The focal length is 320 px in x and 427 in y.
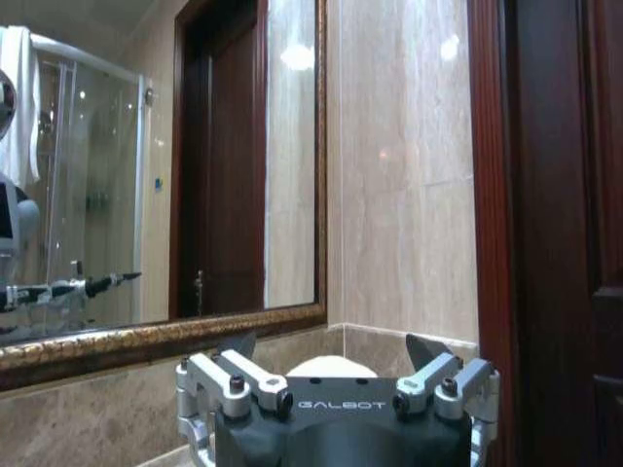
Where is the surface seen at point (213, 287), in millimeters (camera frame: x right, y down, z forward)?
(-483, 180, 1512)

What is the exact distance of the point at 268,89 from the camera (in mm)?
1259

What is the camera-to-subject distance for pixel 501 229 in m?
0.677

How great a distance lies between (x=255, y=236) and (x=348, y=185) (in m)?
0.481

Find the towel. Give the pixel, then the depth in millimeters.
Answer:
[330,366], 678 millimeters

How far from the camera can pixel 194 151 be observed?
1615mm

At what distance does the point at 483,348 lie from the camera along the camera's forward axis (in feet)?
2.232

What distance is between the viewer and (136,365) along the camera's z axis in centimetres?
53.1

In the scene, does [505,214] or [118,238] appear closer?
[505,214]

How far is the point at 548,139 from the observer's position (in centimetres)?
71.6

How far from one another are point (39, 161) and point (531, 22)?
2287 millimetres

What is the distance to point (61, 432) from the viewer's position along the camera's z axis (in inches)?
17.85

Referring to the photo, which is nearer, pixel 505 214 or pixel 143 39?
pixel 505 214

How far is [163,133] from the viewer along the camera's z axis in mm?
1751

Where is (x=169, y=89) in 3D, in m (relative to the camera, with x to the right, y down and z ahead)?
(-0.784, -0.600, 1.710)

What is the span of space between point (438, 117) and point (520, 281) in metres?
0.348

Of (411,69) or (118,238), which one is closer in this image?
(411,69)

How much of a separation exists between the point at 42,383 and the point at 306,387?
1.644 feet
